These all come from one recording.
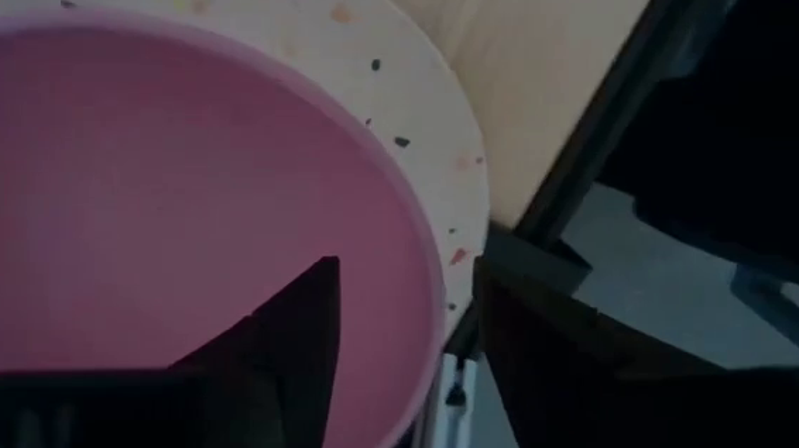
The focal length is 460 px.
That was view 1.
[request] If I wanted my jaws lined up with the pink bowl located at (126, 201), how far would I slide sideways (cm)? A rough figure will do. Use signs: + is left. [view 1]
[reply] 10
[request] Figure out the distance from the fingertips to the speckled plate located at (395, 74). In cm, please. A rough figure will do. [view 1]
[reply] 9
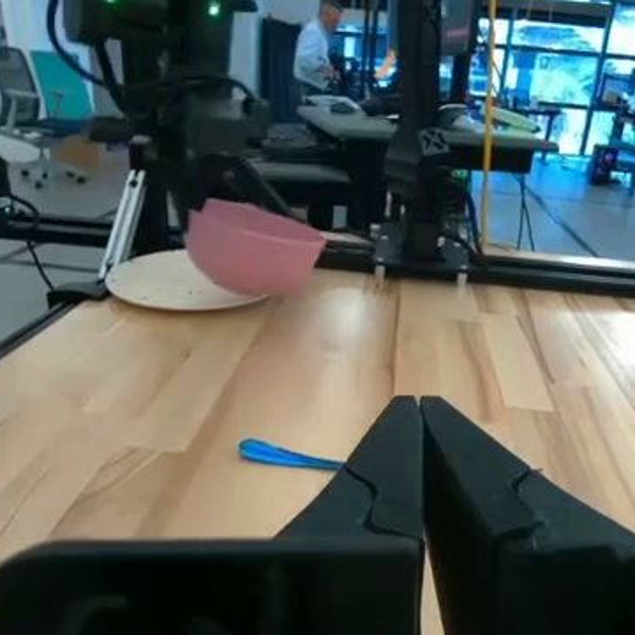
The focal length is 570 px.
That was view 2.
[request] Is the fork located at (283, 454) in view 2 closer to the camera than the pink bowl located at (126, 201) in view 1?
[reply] No.
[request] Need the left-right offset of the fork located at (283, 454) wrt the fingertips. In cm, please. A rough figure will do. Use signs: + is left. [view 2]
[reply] 7
